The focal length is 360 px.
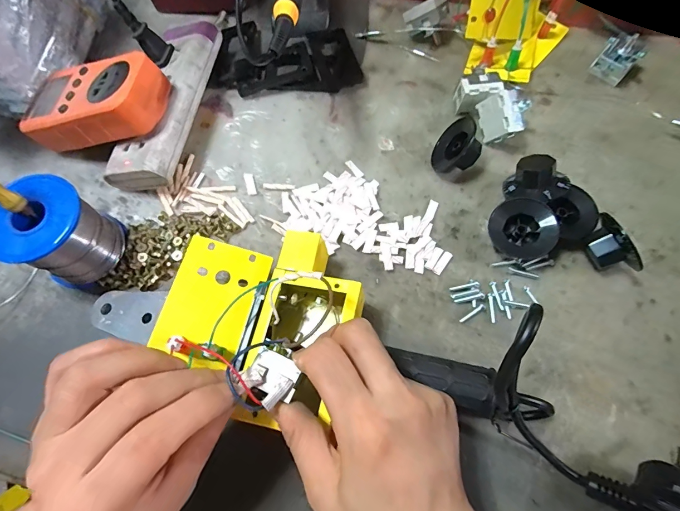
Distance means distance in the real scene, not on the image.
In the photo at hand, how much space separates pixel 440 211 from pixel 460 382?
0.148 metres

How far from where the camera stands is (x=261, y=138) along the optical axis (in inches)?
13.59

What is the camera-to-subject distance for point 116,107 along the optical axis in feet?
0.879

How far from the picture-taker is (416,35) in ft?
1.234

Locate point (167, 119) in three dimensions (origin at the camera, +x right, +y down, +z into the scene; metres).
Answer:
(-0.144, -0.114, 0.302)

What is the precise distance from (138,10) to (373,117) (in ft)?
0.993

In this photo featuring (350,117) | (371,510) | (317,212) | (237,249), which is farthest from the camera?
(350,117)

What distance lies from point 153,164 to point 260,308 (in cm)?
15.2

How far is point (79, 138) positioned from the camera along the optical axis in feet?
0.993

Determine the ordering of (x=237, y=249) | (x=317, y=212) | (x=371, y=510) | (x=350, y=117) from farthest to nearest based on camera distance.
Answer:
(x=350, y=117), (x=317, y=212), (x=237, y=249), (x=371, y=510)

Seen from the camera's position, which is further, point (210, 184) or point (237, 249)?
point (210, 184)

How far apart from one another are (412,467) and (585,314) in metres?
0.202

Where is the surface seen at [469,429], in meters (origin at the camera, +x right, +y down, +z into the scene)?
(0.088, 0.118, 0.245)

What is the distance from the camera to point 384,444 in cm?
15.2

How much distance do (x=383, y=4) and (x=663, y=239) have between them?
36.1 cm

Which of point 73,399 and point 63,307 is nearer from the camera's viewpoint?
point 73,399

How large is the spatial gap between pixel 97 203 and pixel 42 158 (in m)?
0.077

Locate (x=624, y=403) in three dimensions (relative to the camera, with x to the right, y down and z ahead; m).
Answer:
(0.198, 0.103, 0.251)

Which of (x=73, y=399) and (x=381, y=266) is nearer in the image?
(x=73, y=399)

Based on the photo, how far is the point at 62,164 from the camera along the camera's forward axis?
33.3cm

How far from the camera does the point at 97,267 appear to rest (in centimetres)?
28.2

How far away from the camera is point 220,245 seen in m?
0.262

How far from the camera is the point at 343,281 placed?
0.239 m
